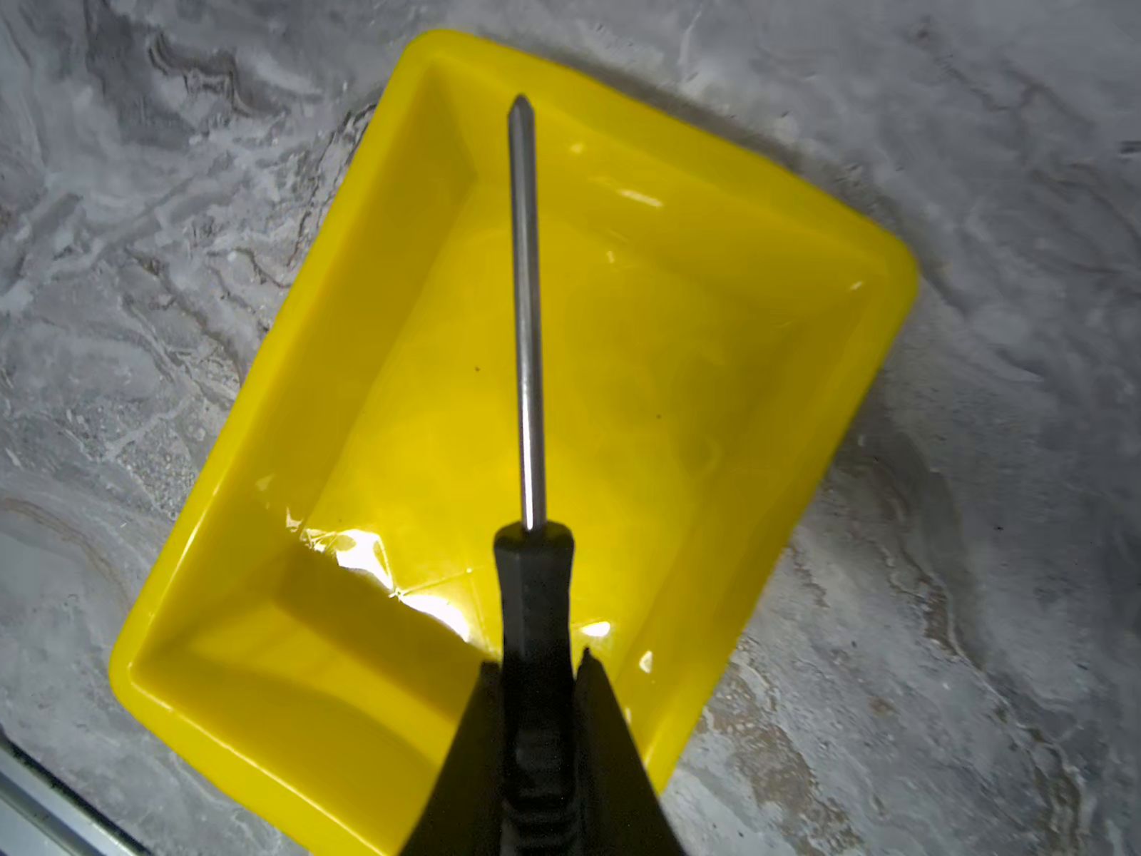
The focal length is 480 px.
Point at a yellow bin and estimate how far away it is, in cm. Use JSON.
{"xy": [294, 355], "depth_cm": 16.7}
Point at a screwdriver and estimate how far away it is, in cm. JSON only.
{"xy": [531, 414], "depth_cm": 9.3}
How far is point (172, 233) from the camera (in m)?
0.26
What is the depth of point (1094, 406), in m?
0.21
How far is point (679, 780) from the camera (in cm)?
21.3
